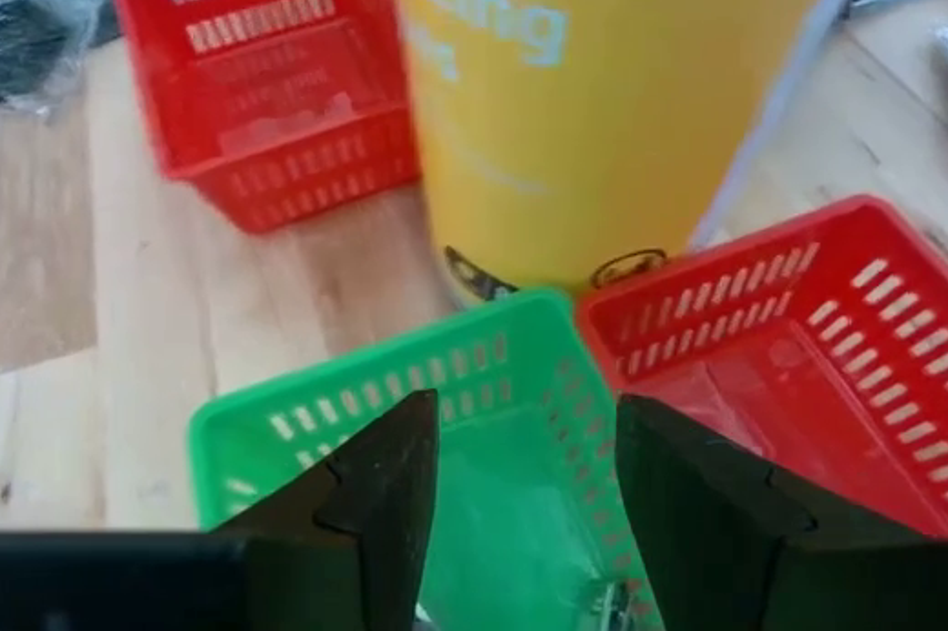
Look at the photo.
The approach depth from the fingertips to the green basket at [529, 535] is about 6.1 centimetres.
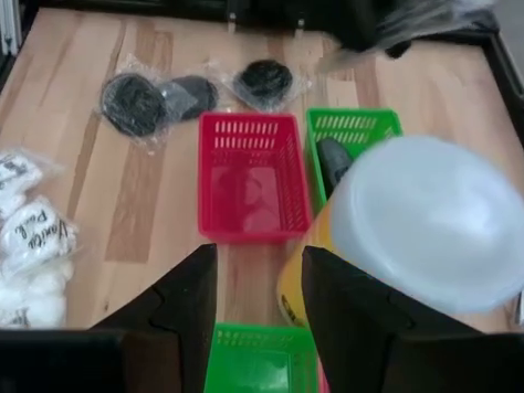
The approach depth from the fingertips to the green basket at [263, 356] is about 17.7 centimetres.
